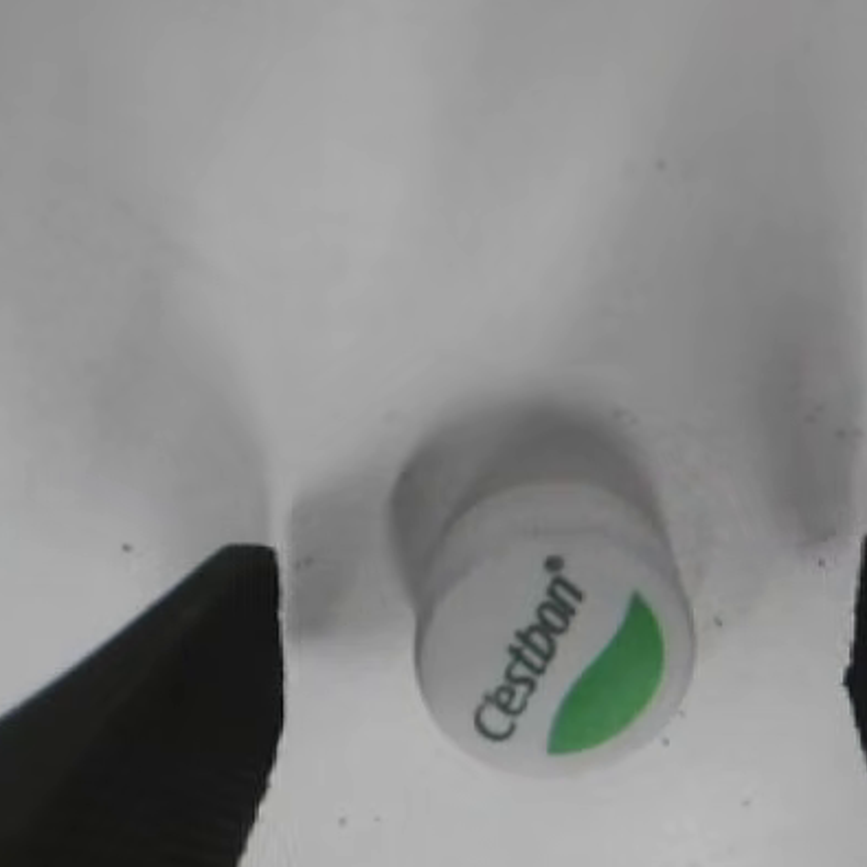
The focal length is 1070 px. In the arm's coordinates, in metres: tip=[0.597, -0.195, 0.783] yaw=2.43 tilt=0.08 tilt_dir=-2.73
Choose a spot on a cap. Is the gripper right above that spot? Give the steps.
Cap: at (543, 642)
Going straight down, the gripper lands at: (576, 622)
Offset right in the picture: about -0.004 m
Offset up in the picture: about 0.002 m
Picture right, in the arm's axes = (cos(yaw), sin(yaw)) = (cos(2.43), sin(2.43)) = (-0.757, 0.653)
Picture up, in the arm's axes = (-sin(yaw), cos(yaw)) = (-0.653, -0.757)
Move = offset right * picture right + offset up * picture up = -0.004 * (-0.757, 0.653) + 0.002 * (-0.653, -0.757) = (0.002, -0.004) m
Goal = tip + move = (0.597, -0.195) + (0.002, -0.004) = (0.599, -0.199) m
Distance to move = sqrt(0.002^2 + (-0.004)^2) = 0.004 m
Lined up (within 0.02 m)? 0.004 < 0.02, so yes
